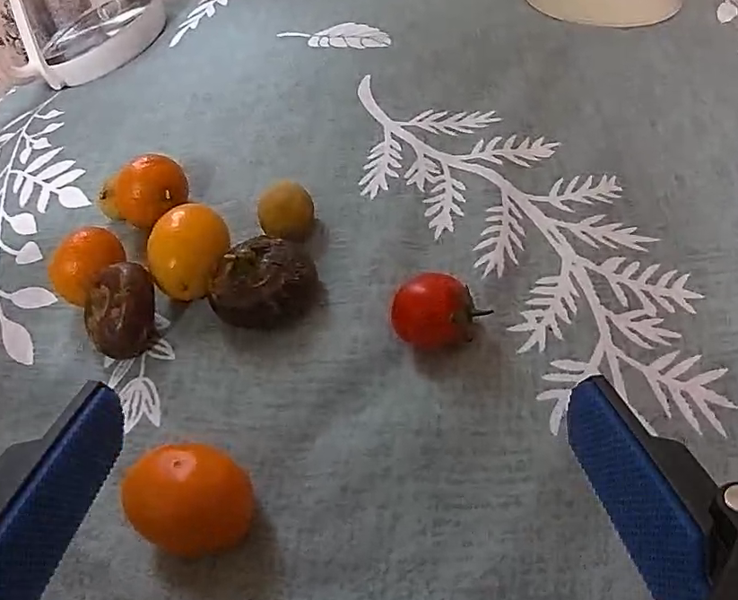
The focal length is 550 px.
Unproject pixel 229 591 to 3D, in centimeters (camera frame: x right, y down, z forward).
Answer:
(-4.2, 9.3, 15.2)

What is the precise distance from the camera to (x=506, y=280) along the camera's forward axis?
20.6 cm

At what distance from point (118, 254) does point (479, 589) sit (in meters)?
0.211

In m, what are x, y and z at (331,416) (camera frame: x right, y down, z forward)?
(-0.013, 0.040, 0.188)

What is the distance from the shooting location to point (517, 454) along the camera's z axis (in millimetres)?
164

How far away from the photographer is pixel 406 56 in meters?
0.325

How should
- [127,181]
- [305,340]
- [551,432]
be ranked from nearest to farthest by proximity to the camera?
[551,432]
[305,340]
[127,181]

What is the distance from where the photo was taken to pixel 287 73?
34.8cm

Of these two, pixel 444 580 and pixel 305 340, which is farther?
pixel 305 340

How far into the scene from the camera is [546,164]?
0.240 metres

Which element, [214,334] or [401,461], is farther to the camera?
[214,334]

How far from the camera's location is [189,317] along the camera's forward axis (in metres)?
0.233

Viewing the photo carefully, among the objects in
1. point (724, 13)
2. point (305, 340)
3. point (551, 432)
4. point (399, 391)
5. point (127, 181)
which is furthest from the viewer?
point (724, 13)

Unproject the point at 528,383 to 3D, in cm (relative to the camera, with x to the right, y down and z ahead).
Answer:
(5.3, 2.9, 17.8)

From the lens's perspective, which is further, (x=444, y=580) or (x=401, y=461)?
(x=401, y=461)

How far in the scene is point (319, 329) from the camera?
0.212 metres

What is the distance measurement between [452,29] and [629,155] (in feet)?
0.572

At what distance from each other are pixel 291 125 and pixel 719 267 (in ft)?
0.780

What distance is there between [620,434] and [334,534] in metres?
0.101

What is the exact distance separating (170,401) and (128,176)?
12.7cm

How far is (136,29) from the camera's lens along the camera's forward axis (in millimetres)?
465

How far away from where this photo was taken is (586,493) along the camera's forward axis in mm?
150

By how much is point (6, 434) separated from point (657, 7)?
17.92 inches
